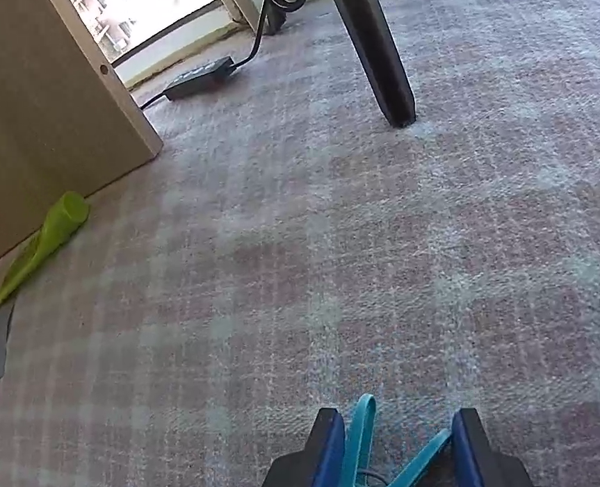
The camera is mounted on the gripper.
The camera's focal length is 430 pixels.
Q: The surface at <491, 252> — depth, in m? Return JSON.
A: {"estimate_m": 0.14}
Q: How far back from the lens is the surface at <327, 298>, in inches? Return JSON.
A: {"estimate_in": 6}
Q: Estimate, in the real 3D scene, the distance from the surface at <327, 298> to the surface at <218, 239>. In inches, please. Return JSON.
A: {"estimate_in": 3}
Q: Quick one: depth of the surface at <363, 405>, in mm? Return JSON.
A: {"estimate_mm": 123}
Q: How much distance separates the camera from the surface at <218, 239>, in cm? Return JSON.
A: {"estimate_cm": 20}
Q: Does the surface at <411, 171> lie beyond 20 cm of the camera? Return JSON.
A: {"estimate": false}
